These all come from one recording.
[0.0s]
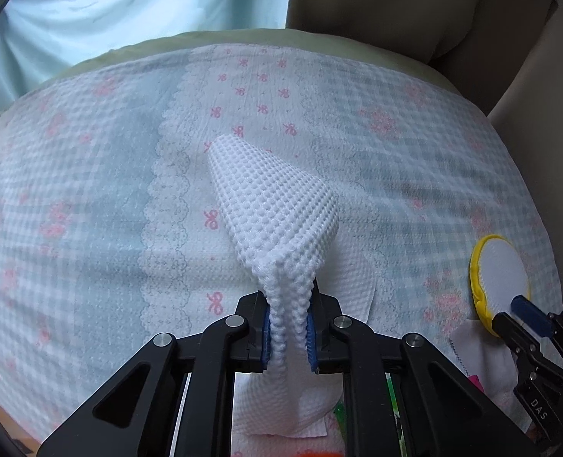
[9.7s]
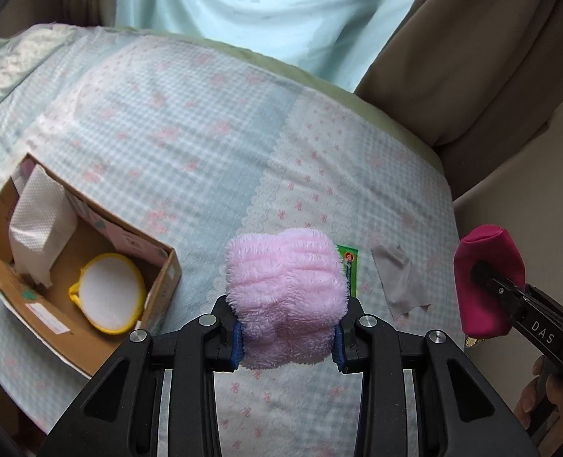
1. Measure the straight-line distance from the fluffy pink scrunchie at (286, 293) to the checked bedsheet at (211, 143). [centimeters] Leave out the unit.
38.8
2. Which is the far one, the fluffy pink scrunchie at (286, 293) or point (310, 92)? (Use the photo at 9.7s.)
point (310, 92)
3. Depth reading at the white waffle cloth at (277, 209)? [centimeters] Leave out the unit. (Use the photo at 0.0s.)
10.0
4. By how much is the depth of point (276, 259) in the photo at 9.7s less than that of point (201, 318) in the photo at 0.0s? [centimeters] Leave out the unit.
5.1
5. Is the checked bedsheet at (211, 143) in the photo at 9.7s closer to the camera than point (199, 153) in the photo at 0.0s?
No.
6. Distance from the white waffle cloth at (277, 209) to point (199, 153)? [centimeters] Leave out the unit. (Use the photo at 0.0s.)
12.3
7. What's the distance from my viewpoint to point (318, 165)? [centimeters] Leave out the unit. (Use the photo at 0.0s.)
19.1
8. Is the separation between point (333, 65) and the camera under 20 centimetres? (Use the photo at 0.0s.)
No.
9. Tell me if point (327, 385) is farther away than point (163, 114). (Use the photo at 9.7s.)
No.
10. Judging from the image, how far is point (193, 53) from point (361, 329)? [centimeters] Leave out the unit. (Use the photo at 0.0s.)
36.0
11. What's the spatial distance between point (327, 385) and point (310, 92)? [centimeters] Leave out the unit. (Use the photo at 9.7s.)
64.6
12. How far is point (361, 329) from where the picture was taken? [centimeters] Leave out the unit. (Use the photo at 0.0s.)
7.5
